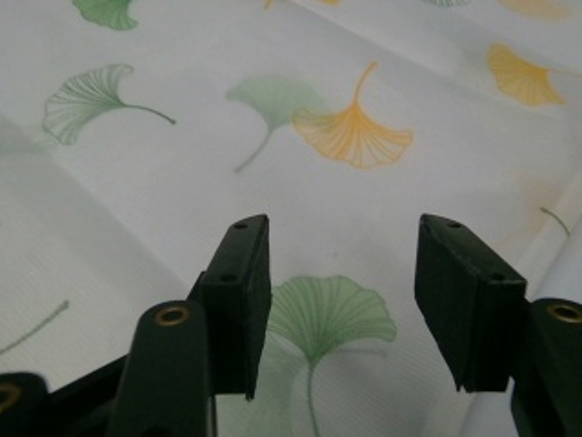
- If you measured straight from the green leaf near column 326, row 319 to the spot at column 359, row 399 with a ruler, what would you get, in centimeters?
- ~3.1 centimeters
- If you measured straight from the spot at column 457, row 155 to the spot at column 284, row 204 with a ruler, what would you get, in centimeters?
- ~9.3 centimeters
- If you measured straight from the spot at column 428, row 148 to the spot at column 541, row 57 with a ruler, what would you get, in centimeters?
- ~11.3 centimeters
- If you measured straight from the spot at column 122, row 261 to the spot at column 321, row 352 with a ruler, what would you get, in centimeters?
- ~8.8 centimeters
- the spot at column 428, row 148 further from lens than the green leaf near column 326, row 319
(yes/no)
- Yes
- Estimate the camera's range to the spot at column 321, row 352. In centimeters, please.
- Its depth is about 14.9 centimeters.
